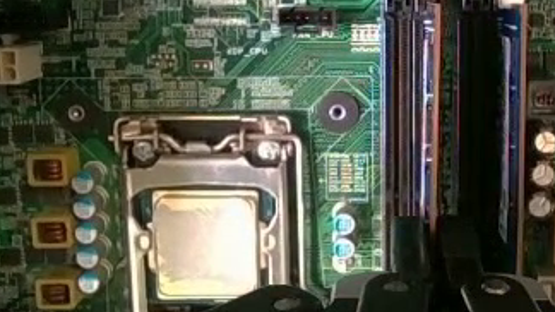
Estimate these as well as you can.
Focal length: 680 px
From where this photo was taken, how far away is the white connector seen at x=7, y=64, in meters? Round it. ~0.18 meters
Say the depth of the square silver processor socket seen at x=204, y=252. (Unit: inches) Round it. ~8 inches
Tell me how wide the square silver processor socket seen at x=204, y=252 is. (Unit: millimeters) ~30 millimeters
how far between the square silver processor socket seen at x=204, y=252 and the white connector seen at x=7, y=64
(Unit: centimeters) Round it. ~7 centimeters
